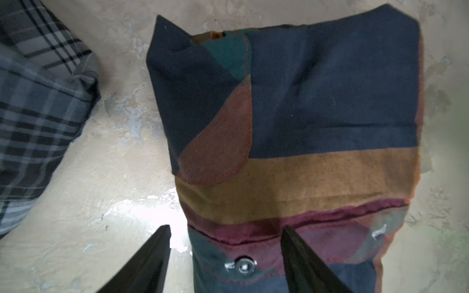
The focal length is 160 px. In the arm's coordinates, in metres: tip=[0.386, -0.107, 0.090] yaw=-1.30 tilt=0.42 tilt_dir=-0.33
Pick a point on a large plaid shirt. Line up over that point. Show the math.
Large plaid shirt: pixel (49, 93)
Going straight down, the gripper lands at: (205, 185)
Error right in the picture ~ -0.092 m
Error up in the picture ~ 0.075 m
Picture right, in the arm's axes = (cos(yaw), sin(yaw)) = (cos(-1.30), sin(-1.30)) = (0.267, -0.964)
Picture up, in the arm's axes = (-sin(yaw), cos(yaw)) = (0.964, 0.267)
Move = error right * picture right + error up * picture up = -0.092 * (0.267, -0.964) + 0.075 * (0.964, 0.267) = (0.048, 0.109) m
New position = tip + move = (0.386, -0.107) + (0.048, 0.109) = (0.434, 0.002) m
Length of the move = sqrt(0.048**2 + 0.109**2) = 0.119 m
Lined up to begin with (within 0.02 m)? 0.119 >= 0.02, so no
